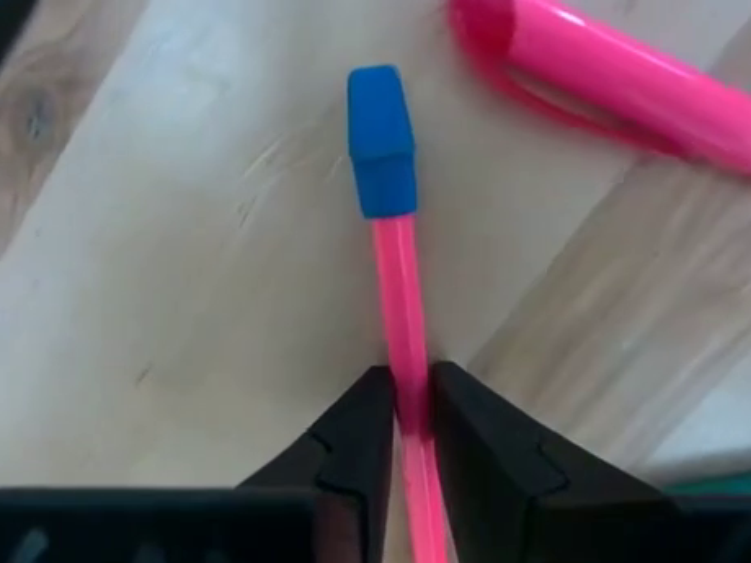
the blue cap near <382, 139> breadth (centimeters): 1
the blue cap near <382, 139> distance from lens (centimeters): 8
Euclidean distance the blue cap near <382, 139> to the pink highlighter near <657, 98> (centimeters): 4
